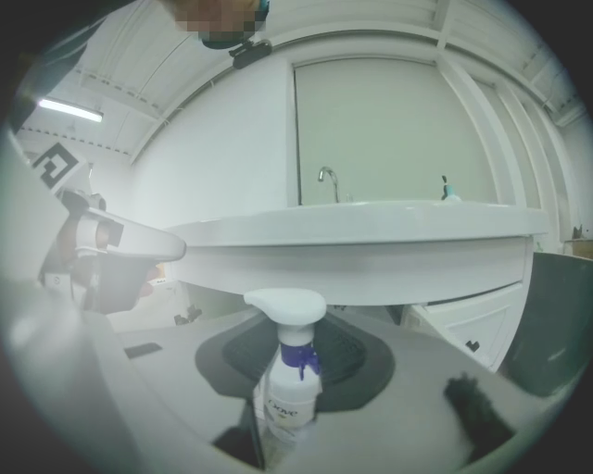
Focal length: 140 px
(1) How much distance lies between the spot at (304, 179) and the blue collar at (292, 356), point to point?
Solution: 89.0 cm.
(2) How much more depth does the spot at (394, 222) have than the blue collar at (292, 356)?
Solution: 4.6 cm.
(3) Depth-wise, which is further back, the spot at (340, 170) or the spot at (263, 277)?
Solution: The spot at (340, 170).
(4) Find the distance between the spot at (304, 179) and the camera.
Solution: 85.1 cm.
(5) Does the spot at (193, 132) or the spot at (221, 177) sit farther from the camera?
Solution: The spot at (193, 132).
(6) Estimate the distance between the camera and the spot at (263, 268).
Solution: 22.3 cm.
